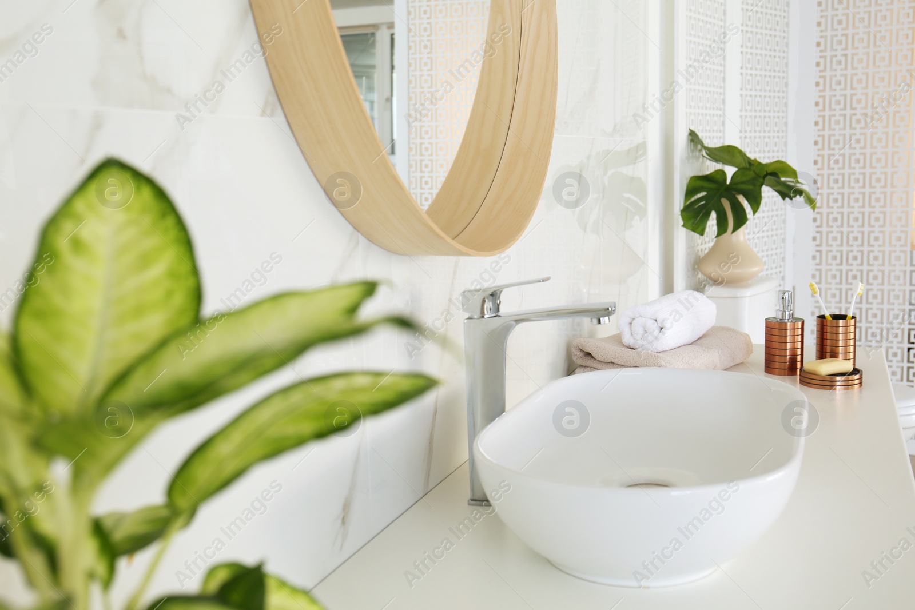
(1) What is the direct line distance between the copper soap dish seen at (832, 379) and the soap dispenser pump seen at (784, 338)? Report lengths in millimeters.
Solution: The distance is about 127 mm.
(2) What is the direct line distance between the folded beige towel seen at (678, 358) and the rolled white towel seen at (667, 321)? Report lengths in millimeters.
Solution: The distance is about 72 mm.
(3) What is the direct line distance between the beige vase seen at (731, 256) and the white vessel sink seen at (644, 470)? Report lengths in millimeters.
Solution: The distance is about 1343 mm.
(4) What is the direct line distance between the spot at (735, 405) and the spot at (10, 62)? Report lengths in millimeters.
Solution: The distance is about 1084 mm.
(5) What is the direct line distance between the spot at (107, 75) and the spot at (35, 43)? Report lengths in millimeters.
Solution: The distance is about 75 mm.
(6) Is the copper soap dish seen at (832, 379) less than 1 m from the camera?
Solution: No
